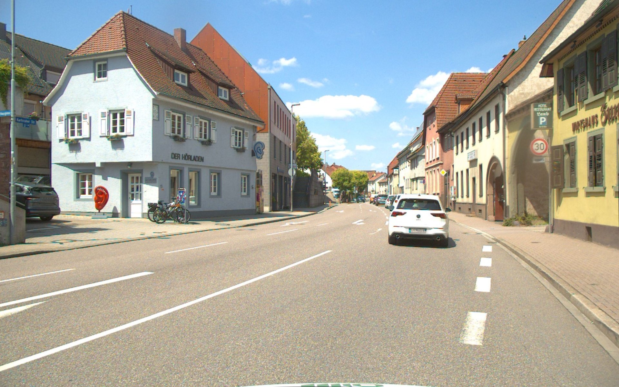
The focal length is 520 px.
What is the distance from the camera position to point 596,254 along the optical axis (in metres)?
12.1

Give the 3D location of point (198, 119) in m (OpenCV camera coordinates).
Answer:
(-6.24, -3.63, 28.01)

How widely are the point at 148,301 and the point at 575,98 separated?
14493mm

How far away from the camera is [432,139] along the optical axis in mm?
51685

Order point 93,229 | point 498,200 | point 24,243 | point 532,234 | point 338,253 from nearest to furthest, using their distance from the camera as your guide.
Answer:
point 338,253 → point 24,243 → point 532,234 → point 93,229 → point 498,200

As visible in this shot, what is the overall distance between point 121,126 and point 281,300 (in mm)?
20590

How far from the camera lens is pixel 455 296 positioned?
7771 mm

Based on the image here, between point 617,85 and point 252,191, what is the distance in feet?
77.9

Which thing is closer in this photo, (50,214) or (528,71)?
(50,214)

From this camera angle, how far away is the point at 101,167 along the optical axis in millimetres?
25969

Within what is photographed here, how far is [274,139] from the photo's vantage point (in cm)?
4425

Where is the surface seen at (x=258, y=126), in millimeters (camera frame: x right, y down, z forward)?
(-3619, -3946, 33579)

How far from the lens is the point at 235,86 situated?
1373 inches

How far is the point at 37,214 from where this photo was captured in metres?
21.1

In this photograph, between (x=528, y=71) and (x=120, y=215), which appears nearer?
(x=528, y=71)

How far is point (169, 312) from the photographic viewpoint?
660 centimetres

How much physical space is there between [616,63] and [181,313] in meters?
12.6

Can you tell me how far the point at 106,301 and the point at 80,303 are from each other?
0.34m

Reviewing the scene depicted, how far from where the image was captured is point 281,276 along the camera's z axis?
368 inches

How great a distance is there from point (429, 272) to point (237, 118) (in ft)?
73.6

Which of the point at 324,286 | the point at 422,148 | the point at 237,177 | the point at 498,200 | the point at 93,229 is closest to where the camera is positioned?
the point at 324,286

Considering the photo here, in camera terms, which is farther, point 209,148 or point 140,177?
point 209,148

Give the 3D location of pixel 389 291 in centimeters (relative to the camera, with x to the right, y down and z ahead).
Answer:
(119, 152, 824)
